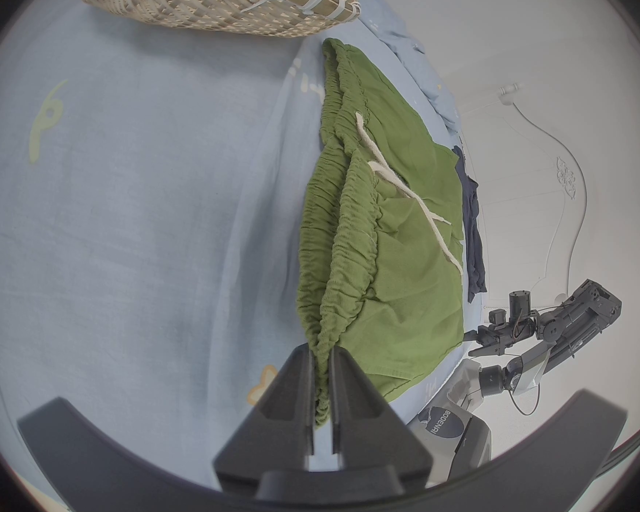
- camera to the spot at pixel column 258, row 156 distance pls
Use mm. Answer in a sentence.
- From where the picture was taken, the spot at pixel column 258, row 156 is about 104mm away.
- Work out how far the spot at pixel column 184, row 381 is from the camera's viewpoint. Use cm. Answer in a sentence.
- The spot at pixel column 184, row 381 sits 7.0cm from the camera.
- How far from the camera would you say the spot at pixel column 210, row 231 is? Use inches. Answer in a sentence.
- The distance from the camera to the spot at pixel column 210, row 231 is 3.4in.
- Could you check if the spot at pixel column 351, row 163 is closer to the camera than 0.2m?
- Yep
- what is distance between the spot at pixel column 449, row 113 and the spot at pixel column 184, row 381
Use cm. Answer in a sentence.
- As the crow flies, the spot at pixel column 449, row 113 to the spot at pixel column 184, row 381 is 103.6cm.
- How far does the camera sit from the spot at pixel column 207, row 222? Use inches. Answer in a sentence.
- In camera coordinates, the spot at pixel column 207, row 222 has a depth of 3.4in.
